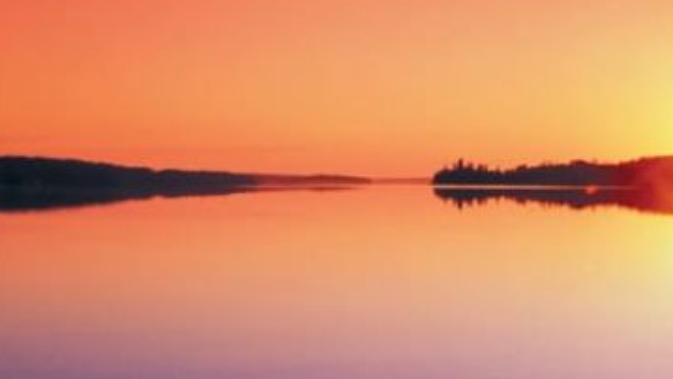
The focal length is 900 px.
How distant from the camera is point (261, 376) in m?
29.5

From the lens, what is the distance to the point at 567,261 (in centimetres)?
6582

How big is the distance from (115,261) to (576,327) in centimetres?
3639

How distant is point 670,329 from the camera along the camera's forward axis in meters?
39.4

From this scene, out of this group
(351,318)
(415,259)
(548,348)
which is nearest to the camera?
(548,348)

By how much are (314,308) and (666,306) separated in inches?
714

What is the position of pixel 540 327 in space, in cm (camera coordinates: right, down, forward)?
(908, 614, 3946)

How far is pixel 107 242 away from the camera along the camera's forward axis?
79.7m

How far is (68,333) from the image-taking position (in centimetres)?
3693

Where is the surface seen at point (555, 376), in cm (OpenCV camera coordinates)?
(743, 633, 2999)

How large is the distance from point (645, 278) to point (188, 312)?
1190 inches

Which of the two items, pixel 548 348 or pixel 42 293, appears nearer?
pixel 548 348

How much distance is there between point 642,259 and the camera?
2671 inches

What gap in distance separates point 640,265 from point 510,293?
61.5 feet

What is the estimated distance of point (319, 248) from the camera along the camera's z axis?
7604 centimetres

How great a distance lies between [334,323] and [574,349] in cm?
1084

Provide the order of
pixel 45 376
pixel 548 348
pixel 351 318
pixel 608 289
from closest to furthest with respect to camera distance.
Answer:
1. pixel 45 376
2. pixel 548 348
3. pixel 351 318
4. pixel 608 289

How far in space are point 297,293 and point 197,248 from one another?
2710 cm

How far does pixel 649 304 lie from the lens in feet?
151

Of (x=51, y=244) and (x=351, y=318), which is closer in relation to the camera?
(x=351, y=318)

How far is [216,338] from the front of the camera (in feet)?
118

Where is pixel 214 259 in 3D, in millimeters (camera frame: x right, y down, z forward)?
(-8859, 5192, 65725)

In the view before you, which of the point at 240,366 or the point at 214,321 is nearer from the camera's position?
the point at 240,366
